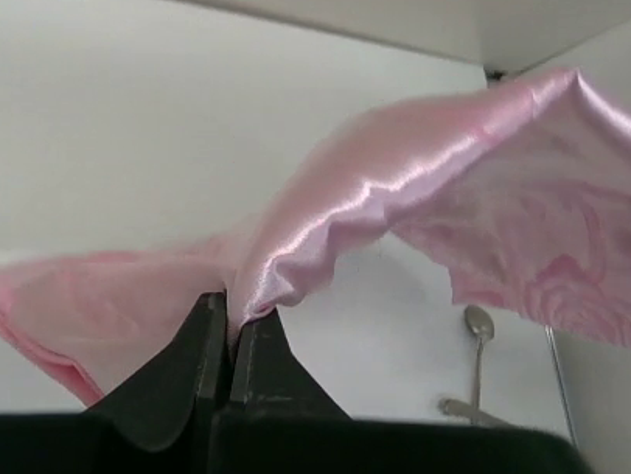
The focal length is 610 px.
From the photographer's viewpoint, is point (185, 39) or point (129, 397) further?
point (185, 39)

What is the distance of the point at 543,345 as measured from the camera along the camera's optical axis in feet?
2.973

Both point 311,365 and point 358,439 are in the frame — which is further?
point 311,365

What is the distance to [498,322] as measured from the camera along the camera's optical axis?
33.94 inches

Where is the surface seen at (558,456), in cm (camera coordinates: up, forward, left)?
(-1.2, 3.5, -1.3)

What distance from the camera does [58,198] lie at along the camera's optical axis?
0.539 metres

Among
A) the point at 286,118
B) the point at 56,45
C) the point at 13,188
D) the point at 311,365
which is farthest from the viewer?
the point at 286,118

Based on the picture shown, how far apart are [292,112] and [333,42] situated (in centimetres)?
14.1

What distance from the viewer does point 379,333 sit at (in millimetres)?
722

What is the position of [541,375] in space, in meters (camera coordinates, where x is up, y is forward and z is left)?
(-0.196, 0.889, -0.318)

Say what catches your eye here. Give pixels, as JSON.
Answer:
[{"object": "cloth", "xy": [508, 198]}]

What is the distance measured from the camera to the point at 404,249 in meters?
0.786

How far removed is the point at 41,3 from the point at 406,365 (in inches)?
21.97

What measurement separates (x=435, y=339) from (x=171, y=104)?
0.430 m

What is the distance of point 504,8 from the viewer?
0.825m

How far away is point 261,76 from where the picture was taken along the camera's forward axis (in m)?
0.722

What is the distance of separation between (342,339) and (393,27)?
16.77 inches

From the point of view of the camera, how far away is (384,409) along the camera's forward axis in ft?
2.291
